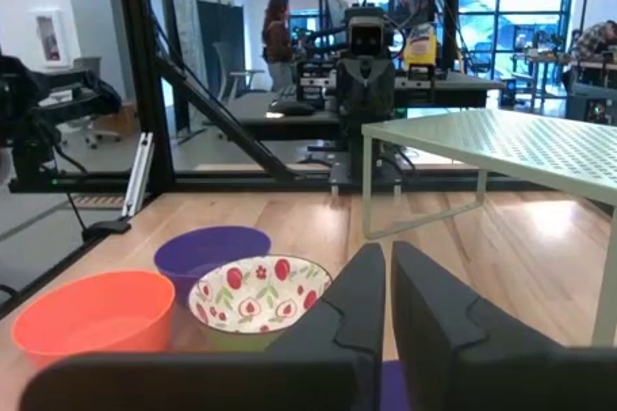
the orange bowl located at 104,312 distance from fingertips - 38.1 cm.
